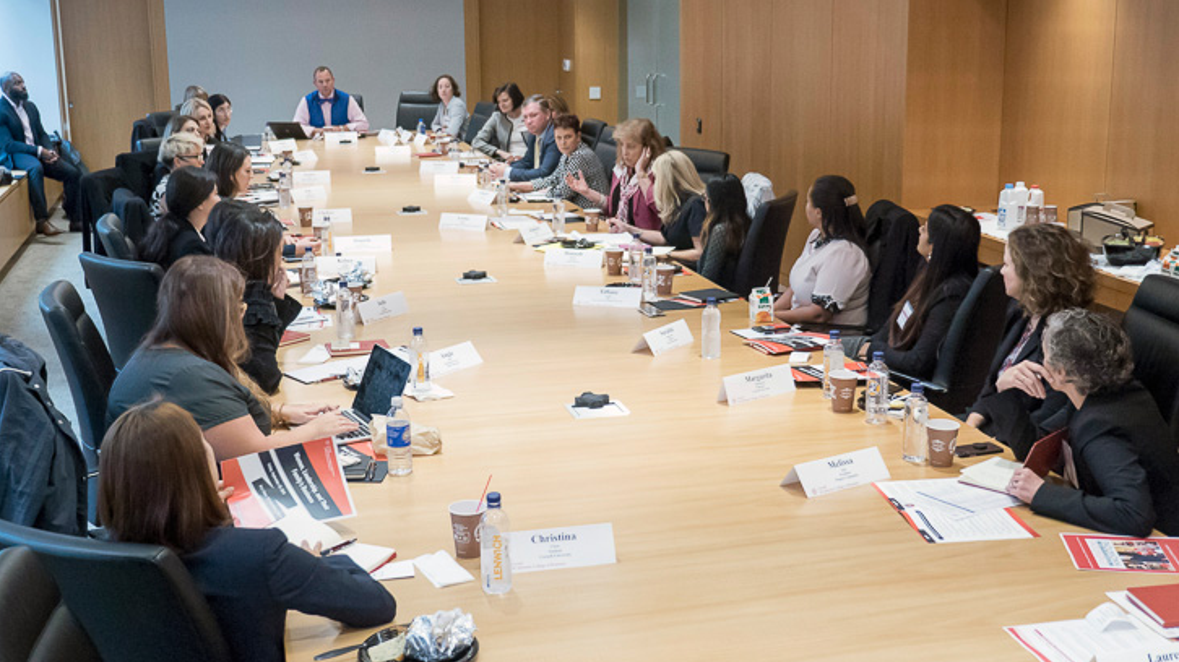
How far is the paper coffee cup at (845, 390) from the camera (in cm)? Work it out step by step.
Edges: (844, 368), (844, 413)
Physical span ~ 13.4 cm
Span in the image = 413 - 368 = 45 px
Focal length ~ 1220 px
Depth = focal length * physical span / span in the image = 1220 * 13.4 / 45 = 363.3 cm
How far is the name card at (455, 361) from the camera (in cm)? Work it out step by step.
Edges: (429, 369), (479, 353)
Physical span ~ 18.3 cm
Span in the image = sqrt((479 - 429)**2 + (369 - 353)**2) = 52 px
Depth = focal length * physical span / span in the image = 1220 * 18.3 / 52 = 429.3 cm
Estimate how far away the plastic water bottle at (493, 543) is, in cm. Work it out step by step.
Edges: (492, 491), (497, 594)
Physical span ~ 21.6 cm
Span in the image = sqrt((497 - 492)**2 + (594 - 491)**2) = 103 px
Depth = focal length * physical span / span in the image = 1220 * 21.6 / 103 = 255.8 cm
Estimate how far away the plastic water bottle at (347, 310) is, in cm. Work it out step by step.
Edges: (344, 280), (346, 348)
Physical span ~ 25.2 cm
Span in the image = sqrt((346 - 344)**2 + (348 - 280)**2) = 68 px
Depth = focal length * physical span / span in the image = 1220 * 25.2 / 68 = 452.1 cm
